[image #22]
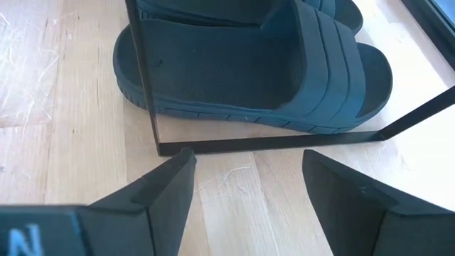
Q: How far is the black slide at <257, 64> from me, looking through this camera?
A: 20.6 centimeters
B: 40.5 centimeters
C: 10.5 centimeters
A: A
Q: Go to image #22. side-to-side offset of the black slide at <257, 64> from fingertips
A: right by 1.6 centimeters
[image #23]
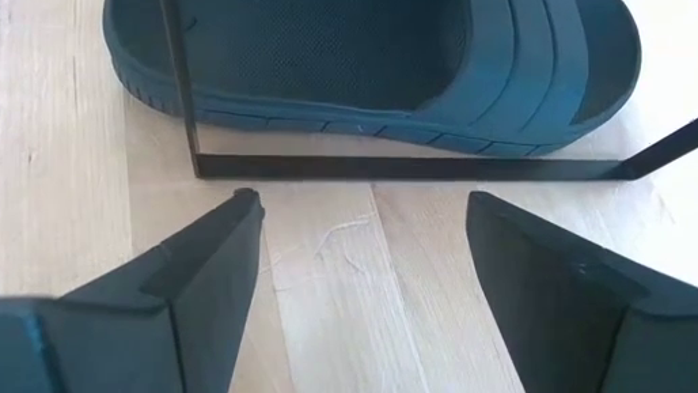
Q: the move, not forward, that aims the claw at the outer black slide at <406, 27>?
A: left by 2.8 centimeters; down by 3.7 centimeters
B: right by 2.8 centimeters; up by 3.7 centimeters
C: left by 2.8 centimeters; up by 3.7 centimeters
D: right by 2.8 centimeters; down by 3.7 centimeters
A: B
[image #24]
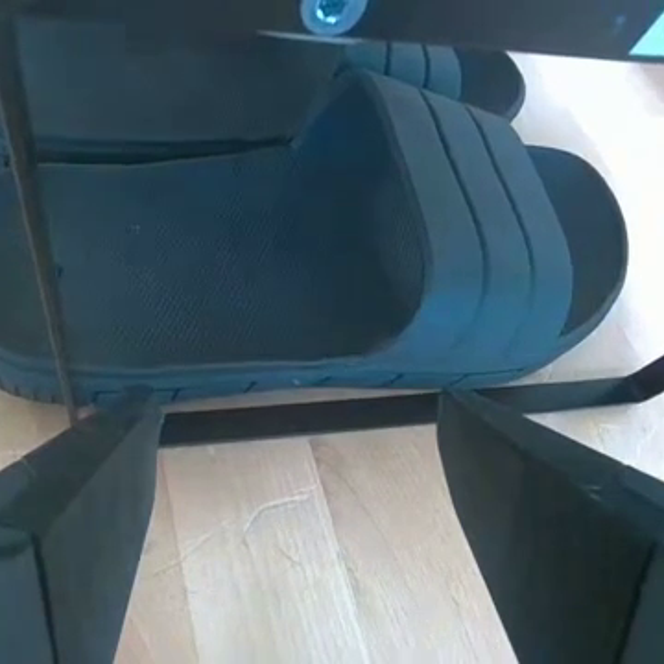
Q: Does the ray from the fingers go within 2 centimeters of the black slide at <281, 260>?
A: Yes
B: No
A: A
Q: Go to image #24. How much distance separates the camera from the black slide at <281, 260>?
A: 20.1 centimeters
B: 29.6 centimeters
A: A
